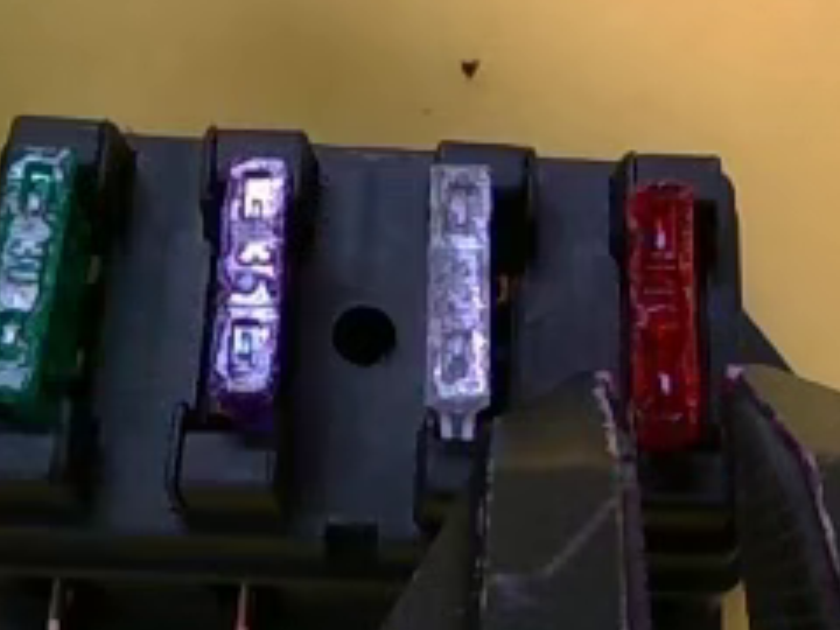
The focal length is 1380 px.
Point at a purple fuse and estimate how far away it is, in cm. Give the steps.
Location: (253, 225)
Edges: (239, 428), (258, 159)
Apparent span = sqrt((258 - 239)**2 + (428 - 159)**2) = 270 px
Actual span ~ 2.2 cm
Distance from the camera = focal length * actual span / apparent span = 1380 * 2.2 / 270 = 11.2 cm
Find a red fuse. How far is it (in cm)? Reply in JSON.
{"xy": [659, 215], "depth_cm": 11.6}
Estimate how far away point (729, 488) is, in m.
0.11
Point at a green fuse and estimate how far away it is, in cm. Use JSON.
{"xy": [19, 372], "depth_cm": 10.3}
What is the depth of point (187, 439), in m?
0.11
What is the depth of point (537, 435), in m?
0.09
